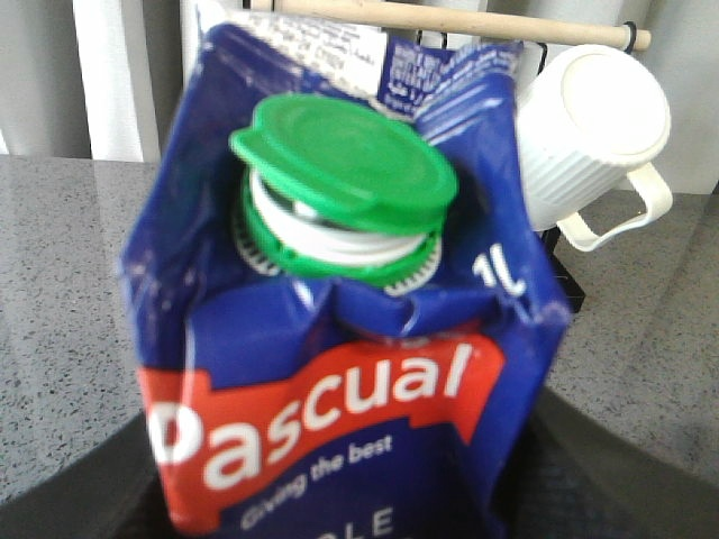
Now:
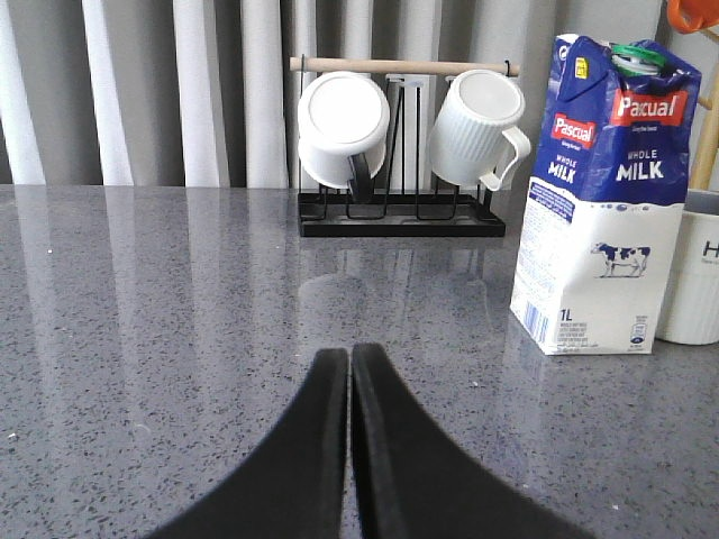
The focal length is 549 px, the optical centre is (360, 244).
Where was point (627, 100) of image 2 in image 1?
out of view
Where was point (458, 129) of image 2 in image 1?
[550, 161]
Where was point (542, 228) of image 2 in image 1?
out of view
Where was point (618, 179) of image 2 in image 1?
out of view
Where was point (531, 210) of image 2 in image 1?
out of view
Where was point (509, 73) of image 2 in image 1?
[633, 46]
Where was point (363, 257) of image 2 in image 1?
hidden
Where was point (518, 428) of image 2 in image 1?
out of view
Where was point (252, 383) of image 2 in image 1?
out of view
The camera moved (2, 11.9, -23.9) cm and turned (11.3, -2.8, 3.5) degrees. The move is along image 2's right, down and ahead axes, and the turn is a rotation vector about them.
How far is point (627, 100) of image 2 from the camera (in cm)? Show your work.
In image 1: out of view, so can't triangulate
Estimated depth ≈ 30.6 cm
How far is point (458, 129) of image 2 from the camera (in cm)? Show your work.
In image 1: (550, 161)
Lens distortion: small
Without the rotation = (550, 161) rotated by (-11.3, 2.8, -3.5) degrees = (576, 257)
Shift in y = 257 − 129 = 128 px
Pixels from centre = 257 − 244 = 13 px
Depth = (focal length × move down − pixels from centre × move ahead) / shift = (549 × 11.9 − 13 × (-23.9)) / 128 = (6533.1 − (-310.7)) / 128 = 6843.8 / 128 = 53.5 cm
